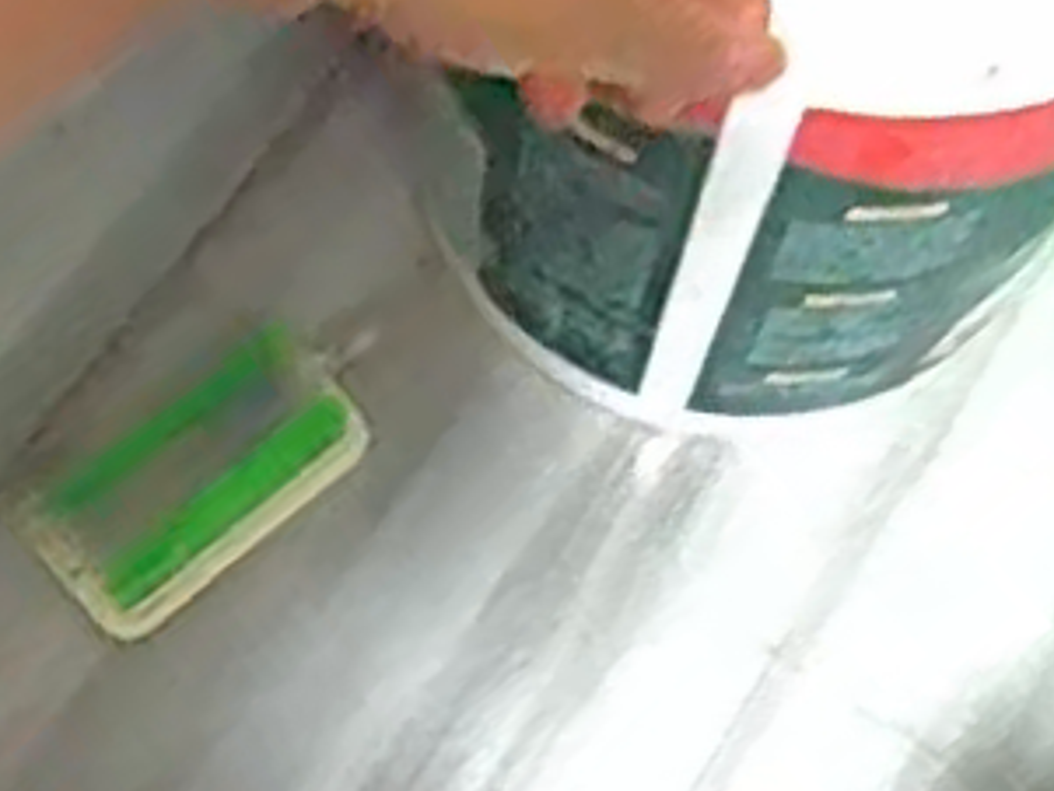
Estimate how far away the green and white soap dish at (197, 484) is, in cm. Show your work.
Opposite edges: (60, 588), (339, 376)
Real size ≈ 14.2 cm
Apparent size = √((339 - 60)² + (588 - 376)²) = 350 px
Focal length ≈ 2040 px
Distance from the camera = focal length · real size / apparent size = 2040 · 14.2 / 350 = 82.8 cm
